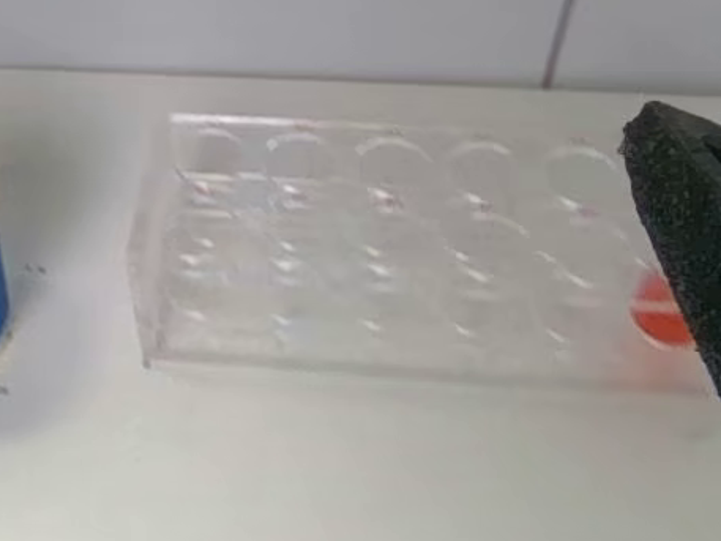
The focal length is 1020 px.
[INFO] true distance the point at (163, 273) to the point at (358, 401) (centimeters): 10.5
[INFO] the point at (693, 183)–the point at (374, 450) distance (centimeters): 33.7
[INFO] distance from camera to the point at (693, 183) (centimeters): 11.9
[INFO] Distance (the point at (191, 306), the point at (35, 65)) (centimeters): 19.1
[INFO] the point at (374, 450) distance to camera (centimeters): 44.4
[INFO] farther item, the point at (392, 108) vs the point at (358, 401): point at (392, 108)
